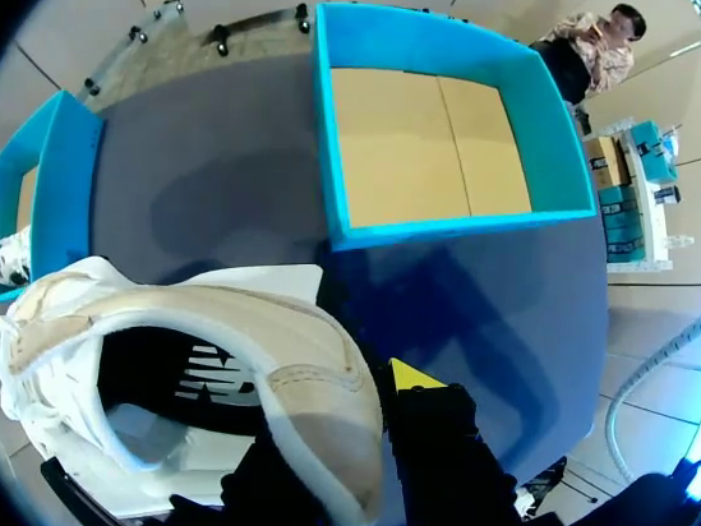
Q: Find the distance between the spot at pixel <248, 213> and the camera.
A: 32.9 centimeters
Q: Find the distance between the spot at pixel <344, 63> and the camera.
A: 33.5 centimeters
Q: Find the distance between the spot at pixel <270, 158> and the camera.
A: 33.5 centimeters
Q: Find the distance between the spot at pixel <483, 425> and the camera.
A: 37.6 centimeters
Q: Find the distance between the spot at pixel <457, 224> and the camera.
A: 22.0 centimeters
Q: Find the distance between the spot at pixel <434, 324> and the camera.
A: 36.5 centimeters
